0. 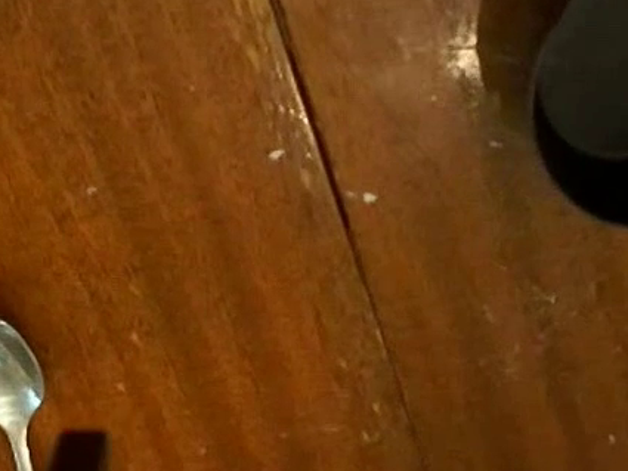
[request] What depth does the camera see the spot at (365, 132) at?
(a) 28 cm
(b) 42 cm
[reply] b
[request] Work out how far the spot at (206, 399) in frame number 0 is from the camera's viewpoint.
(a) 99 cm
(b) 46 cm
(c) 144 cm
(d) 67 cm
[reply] b
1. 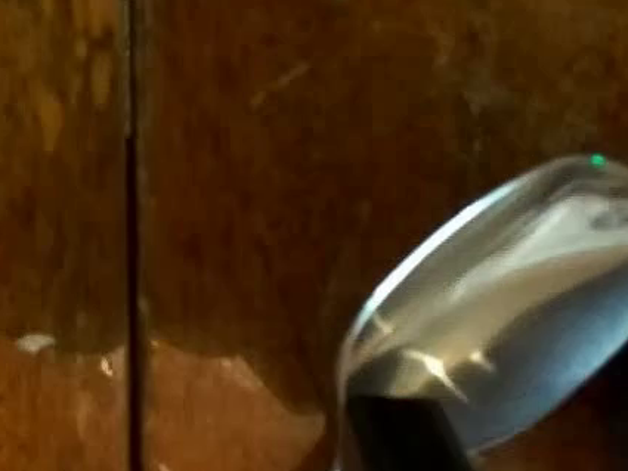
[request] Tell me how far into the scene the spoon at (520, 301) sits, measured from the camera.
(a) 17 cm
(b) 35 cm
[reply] a
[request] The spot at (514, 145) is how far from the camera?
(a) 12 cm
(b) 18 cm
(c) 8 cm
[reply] b
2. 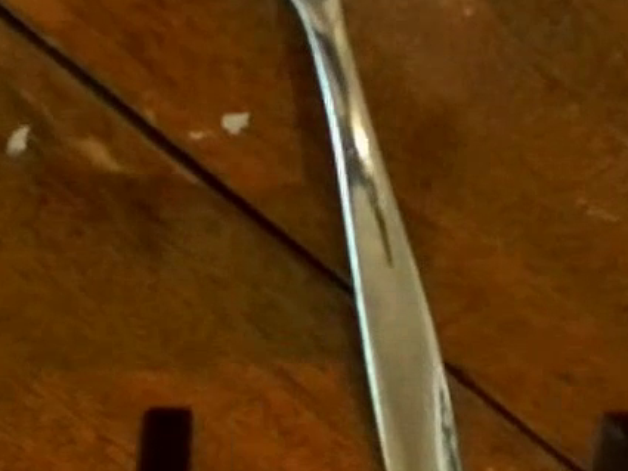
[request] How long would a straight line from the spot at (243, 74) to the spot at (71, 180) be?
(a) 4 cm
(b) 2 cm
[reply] a
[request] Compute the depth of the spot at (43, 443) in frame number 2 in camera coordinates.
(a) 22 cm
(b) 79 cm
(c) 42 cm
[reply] a
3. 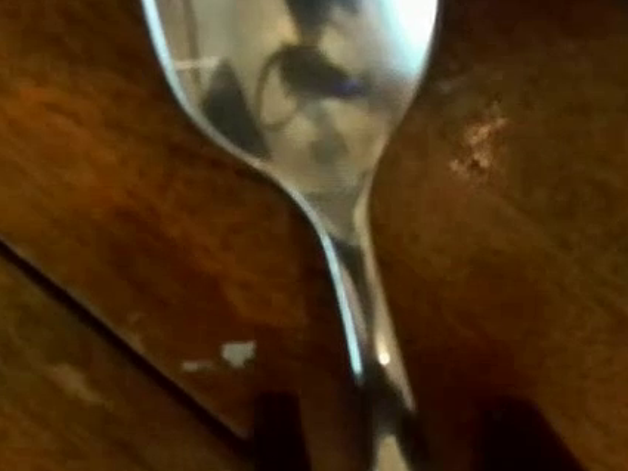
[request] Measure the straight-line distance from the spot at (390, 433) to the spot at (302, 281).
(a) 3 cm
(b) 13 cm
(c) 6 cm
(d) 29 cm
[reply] a
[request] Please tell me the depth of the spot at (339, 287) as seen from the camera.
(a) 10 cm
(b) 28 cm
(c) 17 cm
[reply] c
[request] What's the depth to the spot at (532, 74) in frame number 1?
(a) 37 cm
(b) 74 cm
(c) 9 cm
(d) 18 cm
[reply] d
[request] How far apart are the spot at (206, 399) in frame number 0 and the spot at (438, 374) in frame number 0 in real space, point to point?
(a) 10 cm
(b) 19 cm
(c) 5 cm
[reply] a
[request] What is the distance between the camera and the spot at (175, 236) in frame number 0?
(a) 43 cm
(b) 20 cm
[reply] a
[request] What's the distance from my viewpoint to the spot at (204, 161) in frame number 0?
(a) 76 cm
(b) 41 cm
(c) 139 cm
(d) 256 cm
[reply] b
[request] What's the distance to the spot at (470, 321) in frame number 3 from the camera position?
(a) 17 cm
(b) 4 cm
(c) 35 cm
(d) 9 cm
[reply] a
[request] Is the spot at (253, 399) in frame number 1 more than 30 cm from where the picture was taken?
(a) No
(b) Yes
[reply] a
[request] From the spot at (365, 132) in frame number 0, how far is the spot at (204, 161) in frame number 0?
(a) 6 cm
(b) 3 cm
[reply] a
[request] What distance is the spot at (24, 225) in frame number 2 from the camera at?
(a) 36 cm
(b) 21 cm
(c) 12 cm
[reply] b
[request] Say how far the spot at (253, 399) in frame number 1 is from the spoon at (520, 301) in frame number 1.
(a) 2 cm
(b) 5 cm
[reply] b
